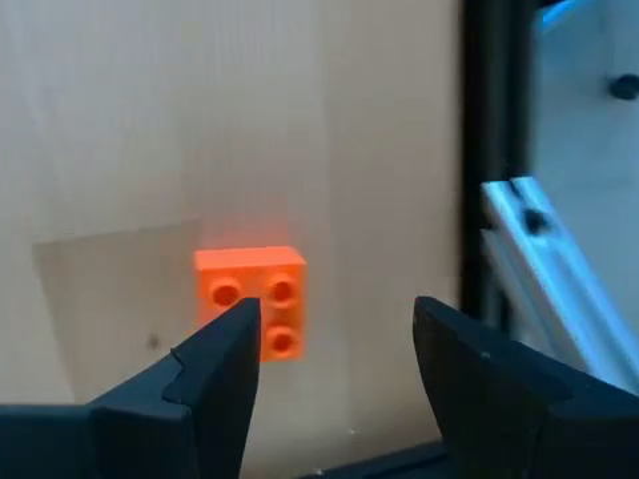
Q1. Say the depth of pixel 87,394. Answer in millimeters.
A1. 147 mm.

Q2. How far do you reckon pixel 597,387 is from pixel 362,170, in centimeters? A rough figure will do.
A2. 11 cm.

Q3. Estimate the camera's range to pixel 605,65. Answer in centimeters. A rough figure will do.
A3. 65 cm.

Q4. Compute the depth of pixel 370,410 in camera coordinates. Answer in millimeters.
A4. 192 mm.

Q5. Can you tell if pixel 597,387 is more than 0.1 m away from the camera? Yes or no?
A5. No.

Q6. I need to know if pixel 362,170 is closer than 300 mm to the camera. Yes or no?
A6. Yes.

